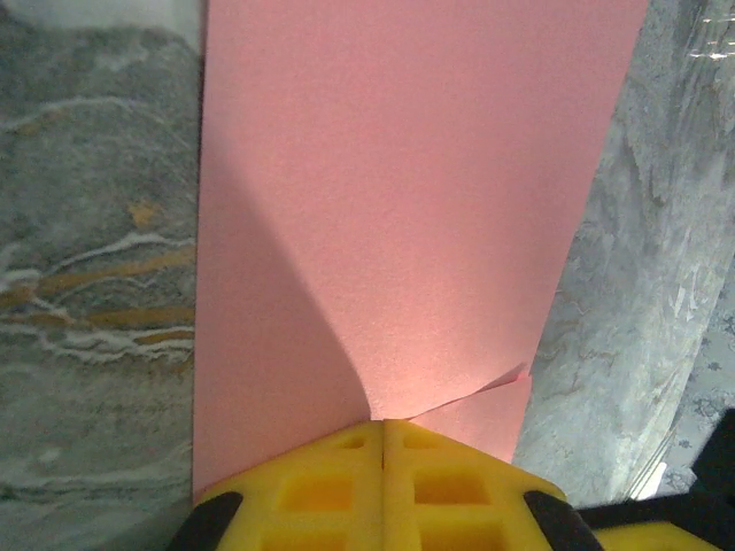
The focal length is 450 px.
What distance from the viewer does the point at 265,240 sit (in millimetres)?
61

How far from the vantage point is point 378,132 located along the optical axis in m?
0.069

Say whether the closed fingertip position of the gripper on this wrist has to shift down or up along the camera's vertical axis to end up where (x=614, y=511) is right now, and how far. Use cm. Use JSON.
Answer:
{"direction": "down", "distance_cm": 1.7}

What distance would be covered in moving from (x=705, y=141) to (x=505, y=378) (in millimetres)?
189

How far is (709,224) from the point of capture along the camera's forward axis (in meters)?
0.309

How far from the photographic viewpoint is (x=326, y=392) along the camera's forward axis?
7.9cm

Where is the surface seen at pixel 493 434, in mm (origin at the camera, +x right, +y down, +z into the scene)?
(37, 49, 138)

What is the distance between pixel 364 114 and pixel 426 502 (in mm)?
61

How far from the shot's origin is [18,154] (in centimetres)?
4.0

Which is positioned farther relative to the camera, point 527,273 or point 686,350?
point 686,350

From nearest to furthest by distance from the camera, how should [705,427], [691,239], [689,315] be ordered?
[691,239], [689,315], [705,427]

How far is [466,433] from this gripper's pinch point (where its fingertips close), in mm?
41

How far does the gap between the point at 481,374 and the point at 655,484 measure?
0.629 m

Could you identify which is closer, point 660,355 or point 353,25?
point 353,25

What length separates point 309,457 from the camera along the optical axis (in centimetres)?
7.3

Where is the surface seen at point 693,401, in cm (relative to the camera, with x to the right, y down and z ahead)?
(42.4, 16.5, 59.0)

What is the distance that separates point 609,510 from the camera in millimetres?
99

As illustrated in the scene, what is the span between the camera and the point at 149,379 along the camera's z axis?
0.181ft

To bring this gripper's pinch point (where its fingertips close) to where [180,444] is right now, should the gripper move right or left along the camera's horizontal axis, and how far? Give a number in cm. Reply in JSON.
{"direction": "left", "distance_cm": 2.8}

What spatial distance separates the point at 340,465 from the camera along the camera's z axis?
7.1 cm

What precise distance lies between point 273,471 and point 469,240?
5.9 cm

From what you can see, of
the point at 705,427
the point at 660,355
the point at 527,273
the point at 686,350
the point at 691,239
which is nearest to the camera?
the point at 527,273

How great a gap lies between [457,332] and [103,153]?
8.0 centimetres

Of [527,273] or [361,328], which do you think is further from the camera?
[527,273]

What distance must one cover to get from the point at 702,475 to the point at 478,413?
0.199 ft

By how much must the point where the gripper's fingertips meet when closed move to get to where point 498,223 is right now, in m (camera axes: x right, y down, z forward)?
(0.028, -0.047, 0.011)

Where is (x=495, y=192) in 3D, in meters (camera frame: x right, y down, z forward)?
(0.027, -0.018, 0.099)
